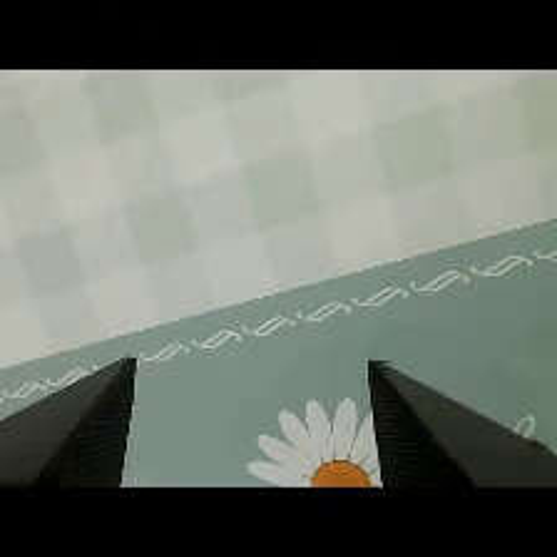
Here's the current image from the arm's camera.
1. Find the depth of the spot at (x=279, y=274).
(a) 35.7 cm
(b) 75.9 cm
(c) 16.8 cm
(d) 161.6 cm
a
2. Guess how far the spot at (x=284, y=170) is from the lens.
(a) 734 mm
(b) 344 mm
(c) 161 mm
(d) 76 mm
b
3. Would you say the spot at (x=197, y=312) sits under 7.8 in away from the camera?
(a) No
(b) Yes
a
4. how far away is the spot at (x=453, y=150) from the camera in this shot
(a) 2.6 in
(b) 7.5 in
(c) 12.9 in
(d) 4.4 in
c
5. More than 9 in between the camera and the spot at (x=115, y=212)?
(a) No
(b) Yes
b
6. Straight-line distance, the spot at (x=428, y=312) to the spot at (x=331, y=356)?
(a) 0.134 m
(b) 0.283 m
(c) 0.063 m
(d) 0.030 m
c
